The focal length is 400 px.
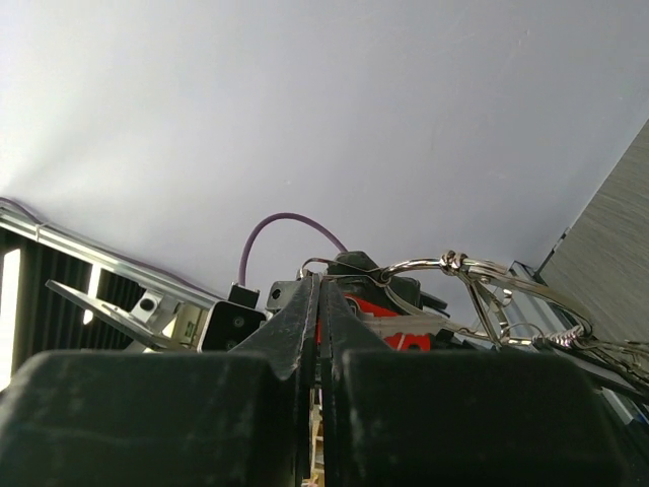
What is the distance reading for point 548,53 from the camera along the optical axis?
0.535 m

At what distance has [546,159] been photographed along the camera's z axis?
1.938 ft

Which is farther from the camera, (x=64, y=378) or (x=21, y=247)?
(x=21, y=247)

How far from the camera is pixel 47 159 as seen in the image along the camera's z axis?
70.3 cm

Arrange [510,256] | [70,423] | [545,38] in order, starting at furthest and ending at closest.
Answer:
[510,256]
[545,38]
[70,423]

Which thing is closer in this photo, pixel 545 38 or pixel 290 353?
pixel 290 353

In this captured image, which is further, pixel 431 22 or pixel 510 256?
pixel 510 256

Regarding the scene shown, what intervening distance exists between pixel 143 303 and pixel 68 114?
1.167 feet

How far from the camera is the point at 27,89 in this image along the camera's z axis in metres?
0.657

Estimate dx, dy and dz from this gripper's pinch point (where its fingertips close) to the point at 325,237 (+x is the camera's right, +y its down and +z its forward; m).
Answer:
(0.001, -0.027, 0.542)

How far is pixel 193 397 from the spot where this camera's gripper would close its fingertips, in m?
0.117

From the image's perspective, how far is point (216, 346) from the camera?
0.905 feet

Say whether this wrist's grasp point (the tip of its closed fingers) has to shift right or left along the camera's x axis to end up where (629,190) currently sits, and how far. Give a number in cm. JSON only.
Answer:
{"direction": "right", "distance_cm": 36.6}

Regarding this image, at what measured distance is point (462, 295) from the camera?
70.0 cm

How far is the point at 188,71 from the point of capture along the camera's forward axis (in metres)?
0.612

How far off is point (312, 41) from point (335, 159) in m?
0.175

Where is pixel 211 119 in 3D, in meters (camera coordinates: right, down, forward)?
(-0.184, -0.199, 0.636)

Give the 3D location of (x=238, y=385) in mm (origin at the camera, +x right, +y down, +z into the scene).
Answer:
(-9, 14, 40)

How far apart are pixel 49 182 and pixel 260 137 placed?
0.413 metres

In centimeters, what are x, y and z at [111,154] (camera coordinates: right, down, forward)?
(-37.3, -15.3, 68.3)

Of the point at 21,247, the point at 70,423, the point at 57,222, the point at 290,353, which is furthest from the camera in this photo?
the point at 21,247

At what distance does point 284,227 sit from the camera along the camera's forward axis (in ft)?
2.277

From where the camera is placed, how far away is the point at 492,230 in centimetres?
64.7

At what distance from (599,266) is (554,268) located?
0.087m

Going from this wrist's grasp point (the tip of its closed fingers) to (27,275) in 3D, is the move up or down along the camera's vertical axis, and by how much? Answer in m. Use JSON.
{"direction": "down", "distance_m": 0.194}

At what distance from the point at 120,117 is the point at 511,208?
65.6 cm

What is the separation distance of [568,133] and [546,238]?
16.6 cm
